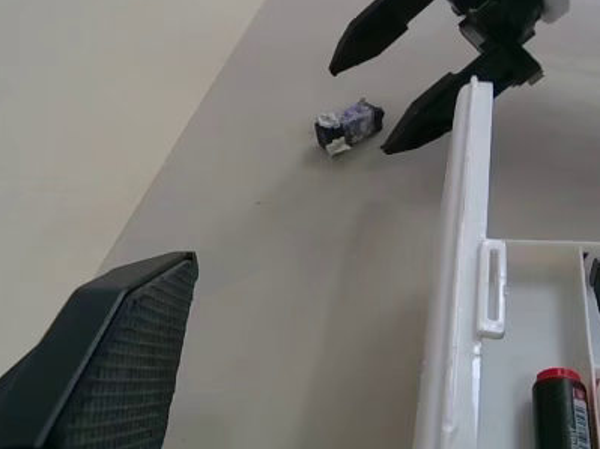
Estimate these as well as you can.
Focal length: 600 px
Measure the spot at (280, 424) to the spot at (98, 209), straight line. I need it in centimetres. Reply in plain English. The estimated distance from the spot at (98, 209) to the spot at (280, 424) is 18.3cm.
Let me know whether the spot at (280, 424) is farther from the camera than 10cm. yes
depth from camera for the spot at (328, 325)
I need it in centimetres. Reply in plain English. Seen from the camera, the spot at (328, 325) lies at a depth of 26.0cm.
What's the spatial distance between the spot at (328, 325) and the spot at (215, 262)? I need it in centimetres. Reply in plain English. The direct distance between the spot at (328, 325) and the spot at (215, 262) works out to 7.4cm.
Determine the distance from the spot at (113, 352) to the spot at (370, 295). I need it in centimetres. Reply in plain English. The actual distance between the spot at (113, 352) and the spot at (370, 295) is close to 20.4cm.
